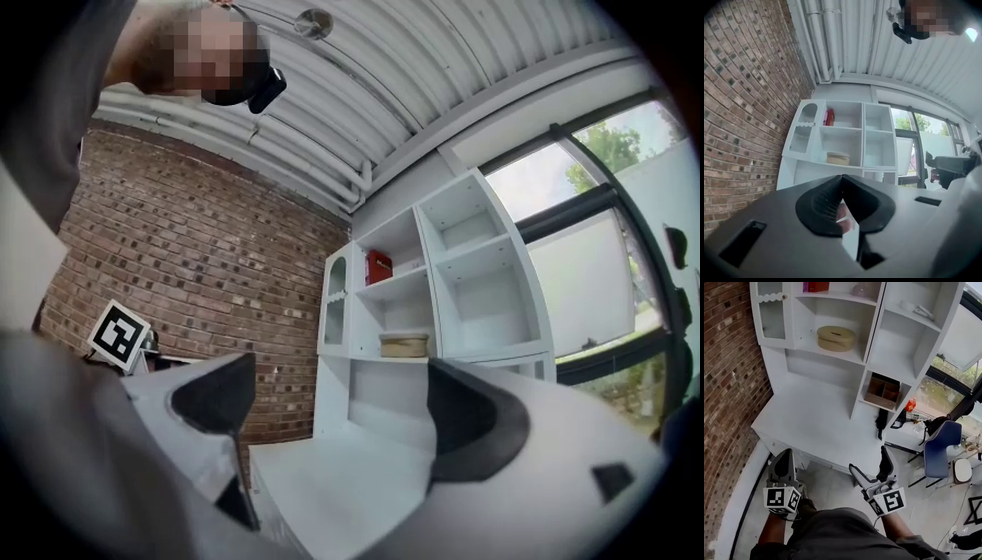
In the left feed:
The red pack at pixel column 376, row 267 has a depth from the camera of 91 cm.
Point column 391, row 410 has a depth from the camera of 75 cm.
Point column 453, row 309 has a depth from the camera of 55 cm.
